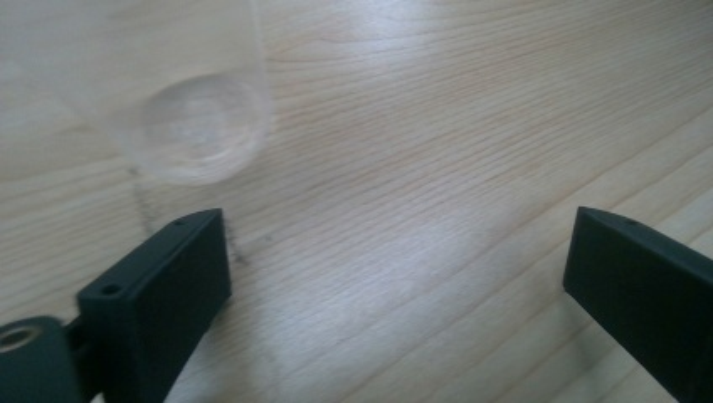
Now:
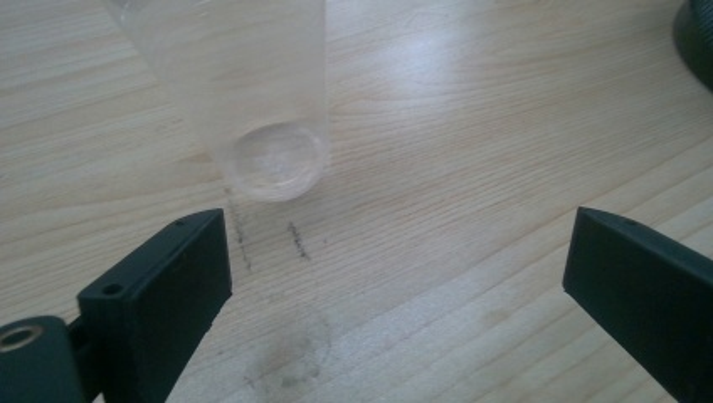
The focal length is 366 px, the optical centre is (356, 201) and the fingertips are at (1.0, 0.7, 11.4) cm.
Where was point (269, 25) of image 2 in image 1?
out of view
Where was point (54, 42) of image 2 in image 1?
out of view
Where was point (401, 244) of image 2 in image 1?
[371, 237]
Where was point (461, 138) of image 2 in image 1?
[447, 91]
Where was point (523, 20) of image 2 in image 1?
out of view
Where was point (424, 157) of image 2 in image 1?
[400, 116]
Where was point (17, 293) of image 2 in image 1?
out of view
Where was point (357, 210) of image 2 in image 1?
[312, 193]
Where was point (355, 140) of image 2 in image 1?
[309, 95]
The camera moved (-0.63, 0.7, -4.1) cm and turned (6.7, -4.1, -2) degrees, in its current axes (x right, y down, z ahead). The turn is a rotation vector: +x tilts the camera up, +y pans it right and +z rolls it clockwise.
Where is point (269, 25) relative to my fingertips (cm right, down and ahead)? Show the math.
Match in image 1: out of view, so can't triangulate
Estimated depth ≈ 11.8 cm
Right of the camera = (x - centre x) × depth / focal length = (269 - 356) × 11.8 / 366 = -2.8 cm
Down from the camera = (y - centre y) × depth / focal length = (25 - 201) × 11.8 / 366 = -5.7 cm
Offset = (right, down, depth) - fingertips = (-2.8, -5.7, 11.8) - (1.0, 0.7, 11.4) = (-3.8, -6.4, 0.4) cm
Between the fingers? no
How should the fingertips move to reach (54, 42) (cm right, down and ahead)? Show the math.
Match in image 1: out of view, so can't triangulate
Estimated depth ≈ 23.6 cm
Right of the camera ≈ -19.7 cm
Down from the camera ≈ -10.4 cm
Offset = (right, down, depth) - fingertips = (-19.7, -10.4, 23.6) - (1.0, 0.7, 11.4) = (-20.7, -11.1, 12.2) cm
Between the fingers? no
